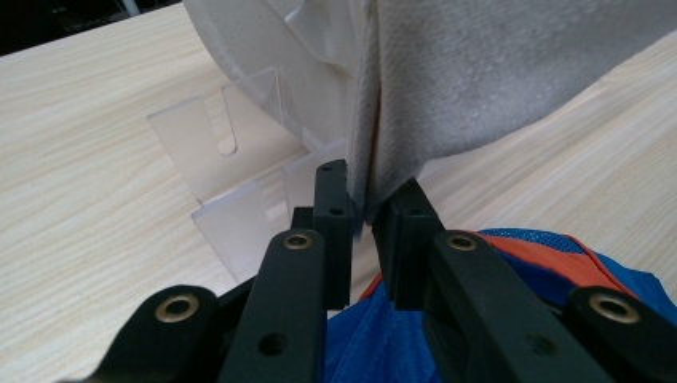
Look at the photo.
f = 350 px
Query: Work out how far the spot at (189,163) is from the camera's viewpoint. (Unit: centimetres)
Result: 17.8
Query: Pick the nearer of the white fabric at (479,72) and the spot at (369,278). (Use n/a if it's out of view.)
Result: white fabric at (479,72)
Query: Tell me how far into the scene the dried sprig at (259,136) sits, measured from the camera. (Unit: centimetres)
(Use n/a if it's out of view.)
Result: n/a
